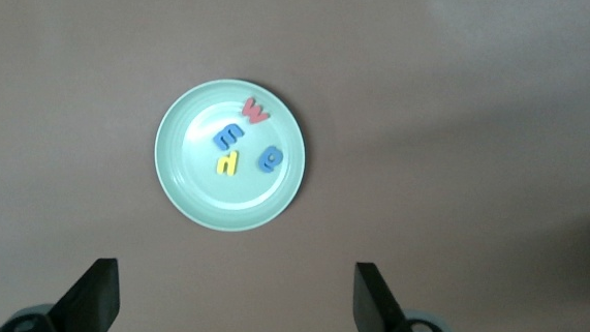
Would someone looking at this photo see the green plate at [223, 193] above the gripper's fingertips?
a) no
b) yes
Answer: b)
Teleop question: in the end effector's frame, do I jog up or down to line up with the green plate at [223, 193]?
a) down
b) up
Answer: a)
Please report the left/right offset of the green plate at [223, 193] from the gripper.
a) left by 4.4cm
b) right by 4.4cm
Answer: a)
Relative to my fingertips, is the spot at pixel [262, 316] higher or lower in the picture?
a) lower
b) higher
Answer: a)
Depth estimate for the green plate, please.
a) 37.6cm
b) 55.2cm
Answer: b)
